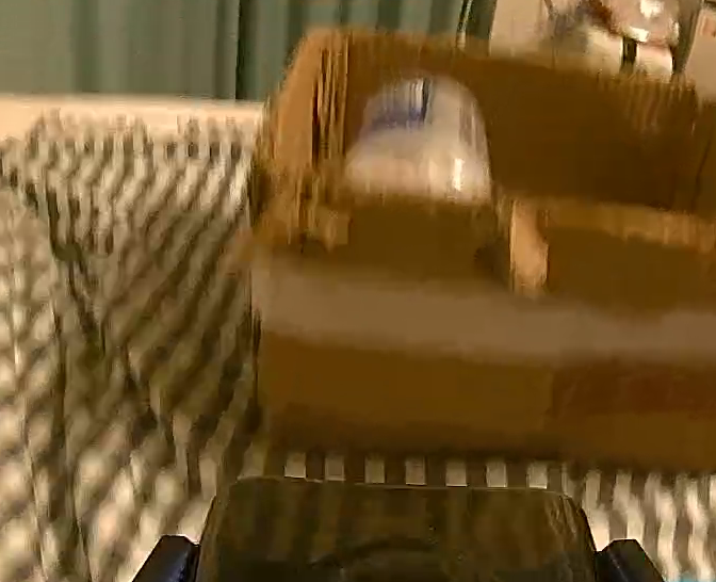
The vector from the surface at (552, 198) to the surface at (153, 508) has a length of 34 centimetres.
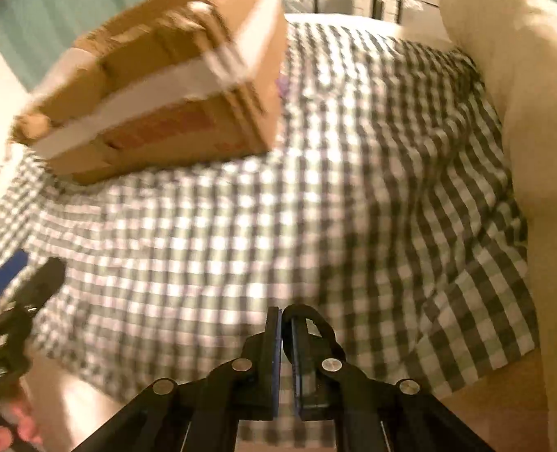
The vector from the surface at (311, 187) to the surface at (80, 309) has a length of 25 centimetres.
